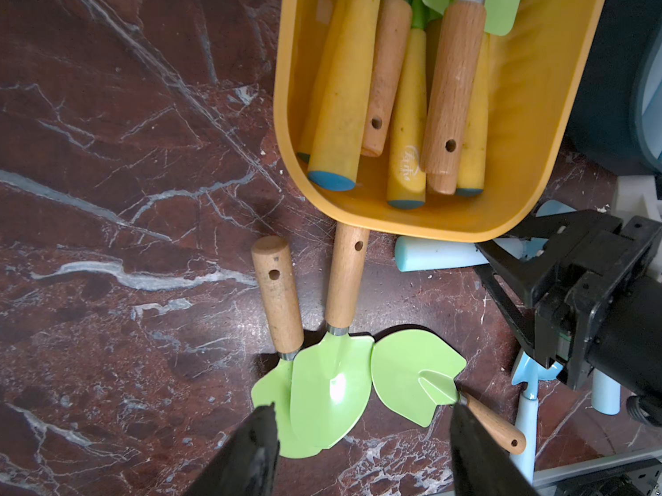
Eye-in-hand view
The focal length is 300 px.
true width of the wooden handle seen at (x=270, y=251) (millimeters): 22
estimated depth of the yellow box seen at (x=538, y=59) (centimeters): 19.3
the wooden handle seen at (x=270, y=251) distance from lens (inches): 7.0
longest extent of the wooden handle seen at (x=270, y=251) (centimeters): 8.2
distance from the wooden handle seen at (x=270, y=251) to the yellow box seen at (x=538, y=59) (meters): 0.206
